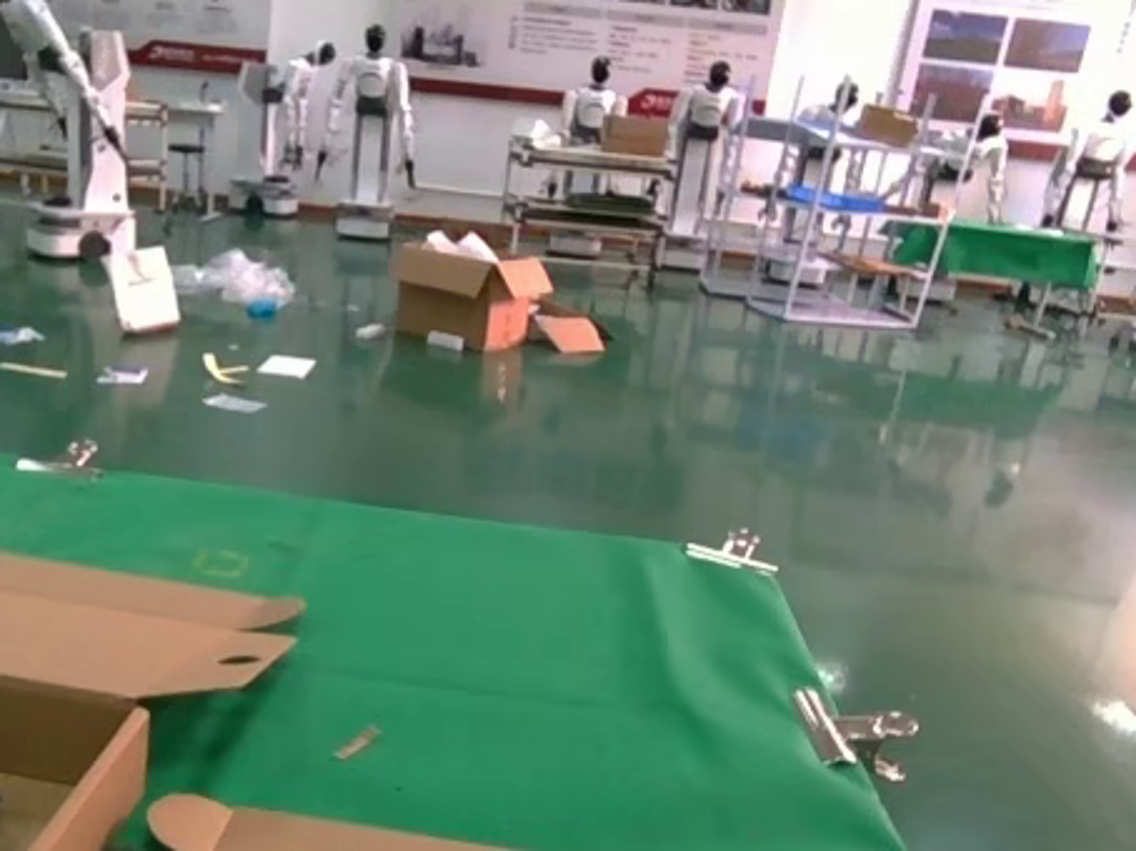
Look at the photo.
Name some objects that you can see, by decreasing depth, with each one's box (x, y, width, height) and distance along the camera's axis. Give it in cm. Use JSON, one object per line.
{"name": "white humanoid robot", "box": [230, 43, 105, 175], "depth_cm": 653.7}
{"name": "white humanoid robot", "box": [545, 55, 83, 203], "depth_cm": 639.8}
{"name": "white humanoid robot", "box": [318, 25, 97, 215], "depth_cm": 637.5}
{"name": "white humanoid robot", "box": [668, 60, 75, 188], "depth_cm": 630.3}
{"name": "white humanoid robot", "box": [1041, 90, 95, 143], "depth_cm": 592.4}
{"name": "green covered table", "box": [893, 220, 205, 70], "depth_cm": 566.0}
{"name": "clear plastic bag", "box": [188, 248, 107, 60], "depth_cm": 517.0}
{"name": "open brown cardboard box", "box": [393, 243, 160, 110], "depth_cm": 444.2}
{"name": "silver binder clip", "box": [793, 688, 125, 95], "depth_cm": 61.5}

